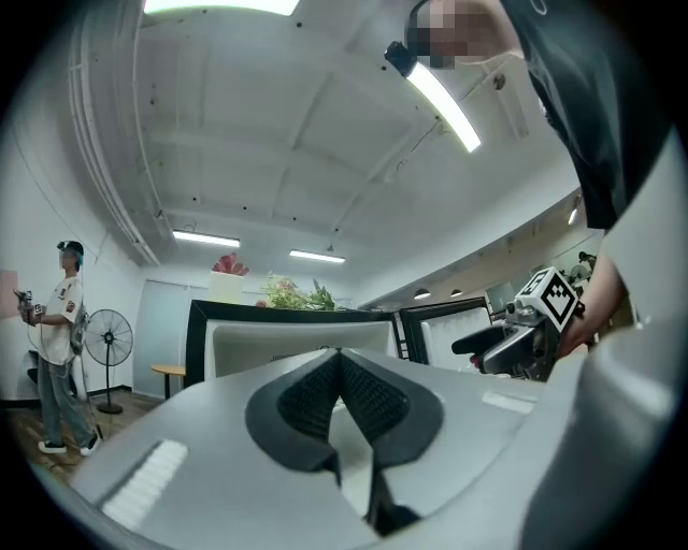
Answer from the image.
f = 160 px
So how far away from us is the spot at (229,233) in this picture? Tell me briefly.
Along the camera's viewing axis, the spot at (229,233) is 3.434 m out.
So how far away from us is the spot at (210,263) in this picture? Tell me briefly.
Along the camera's viewing axis, the spot at (210,263) is 3.385 m out.
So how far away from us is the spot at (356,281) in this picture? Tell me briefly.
Along the camera's viewing axis, the spot at (356,281) is 5.595 m out.
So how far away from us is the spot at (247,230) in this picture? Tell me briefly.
Along the camera's viewing axis, the spot at (247,230) is 3.509 m out.
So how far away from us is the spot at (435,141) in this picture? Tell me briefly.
Along the camera's viewing axis, the spot at (435,141) is 1.987 m out.
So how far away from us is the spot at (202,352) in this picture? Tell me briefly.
Along the camera's viewing axis, the spot at (202,352) is 0.139 m out.
